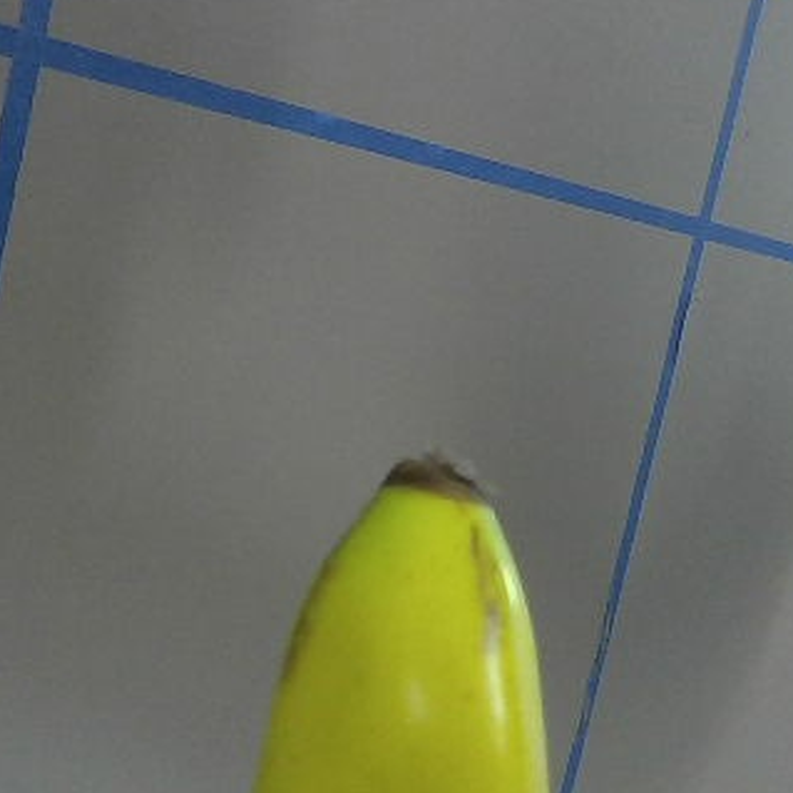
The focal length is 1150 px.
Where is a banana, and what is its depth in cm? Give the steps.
Position in the image: (406, 751)
Opposite edges: (284, 666), (538, 666)
Span in the image = 538 - 284 = 254 px
Real span ≈ 3.2 cm
Depth = focal length * real span / span in the image = 1150 * 3.2 / 254 = 14.5 cm
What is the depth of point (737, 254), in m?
0.647
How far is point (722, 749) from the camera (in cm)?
73.8
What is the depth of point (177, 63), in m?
0.417
